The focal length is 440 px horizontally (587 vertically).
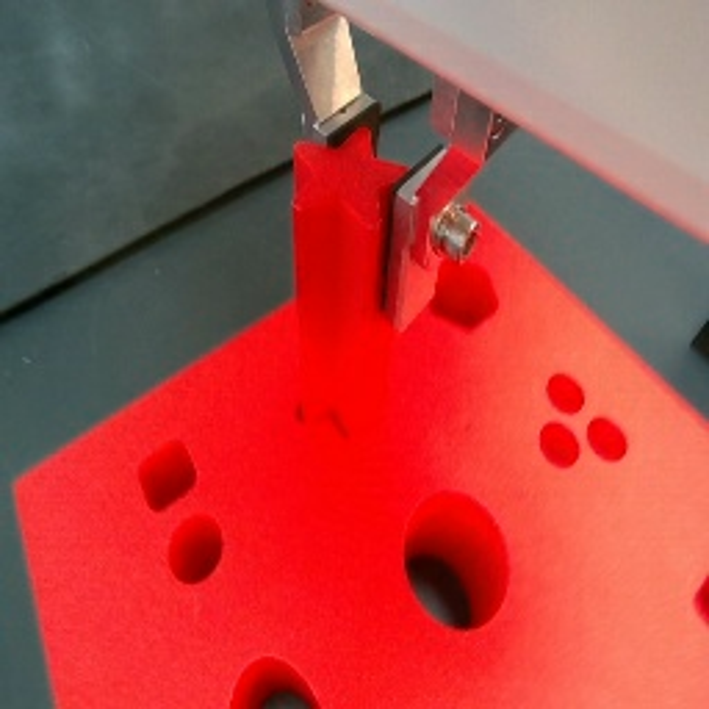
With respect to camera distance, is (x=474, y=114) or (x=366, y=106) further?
(x=366, y=106)

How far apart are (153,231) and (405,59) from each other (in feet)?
0.792

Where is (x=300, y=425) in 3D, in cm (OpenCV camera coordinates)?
(-1.8, 2.0, 17.1)

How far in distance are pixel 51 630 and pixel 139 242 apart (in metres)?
0.207

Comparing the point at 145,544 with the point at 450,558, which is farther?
the point at 450,558

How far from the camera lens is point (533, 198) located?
327 mm

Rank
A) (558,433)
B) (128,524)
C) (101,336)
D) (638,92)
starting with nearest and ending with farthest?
(638,92)
(128,524)
(558,433)
(101,336)

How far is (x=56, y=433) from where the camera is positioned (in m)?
0.223

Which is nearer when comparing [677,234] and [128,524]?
[128,524]

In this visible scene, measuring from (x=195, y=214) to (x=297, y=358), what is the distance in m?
0.170

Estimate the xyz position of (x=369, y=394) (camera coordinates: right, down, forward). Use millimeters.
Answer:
(9, 10, 158)

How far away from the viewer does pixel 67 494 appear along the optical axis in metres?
0.155

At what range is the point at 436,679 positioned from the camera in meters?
0.129

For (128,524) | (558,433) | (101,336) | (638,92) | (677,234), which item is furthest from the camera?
(677,234)

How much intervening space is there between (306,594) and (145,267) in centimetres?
21.2

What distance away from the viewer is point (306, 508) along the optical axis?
0.154 meters

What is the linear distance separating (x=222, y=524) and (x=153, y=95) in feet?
0.773

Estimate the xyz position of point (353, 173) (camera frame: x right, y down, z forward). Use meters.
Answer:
(0.002, -0.039, 0.121)

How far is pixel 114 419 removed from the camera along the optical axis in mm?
171

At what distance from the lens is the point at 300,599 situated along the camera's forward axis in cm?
14.0

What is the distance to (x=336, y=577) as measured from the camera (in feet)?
0.469

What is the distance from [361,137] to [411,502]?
9.5 cm

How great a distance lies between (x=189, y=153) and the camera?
29.9 centimetres
